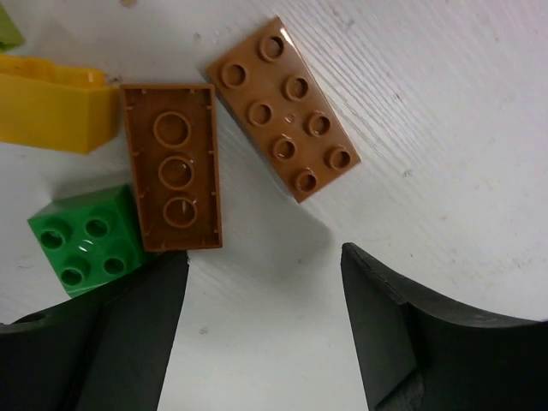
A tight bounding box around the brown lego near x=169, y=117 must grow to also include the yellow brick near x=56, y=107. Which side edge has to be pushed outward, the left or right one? left
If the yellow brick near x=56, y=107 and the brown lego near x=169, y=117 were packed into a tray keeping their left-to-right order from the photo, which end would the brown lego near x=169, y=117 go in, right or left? right
